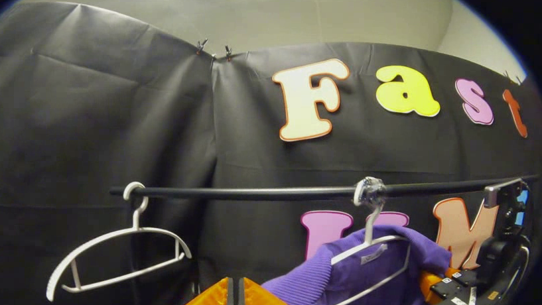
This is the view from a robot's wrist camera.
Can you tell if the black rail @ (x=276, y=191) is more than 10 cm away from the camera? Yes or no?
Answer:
yes
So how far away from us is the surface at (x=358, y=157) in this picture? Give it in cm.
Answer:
58.3 cm
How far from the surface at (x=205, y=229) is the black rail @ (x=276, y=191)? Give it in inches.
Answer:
19.3 in
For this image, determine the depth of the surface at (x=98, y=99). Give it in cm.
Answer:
38.9 cm
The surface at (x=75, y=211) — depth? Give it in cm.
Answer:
27.6 cm
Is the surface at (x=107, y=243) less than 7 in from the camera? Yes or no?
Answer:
no
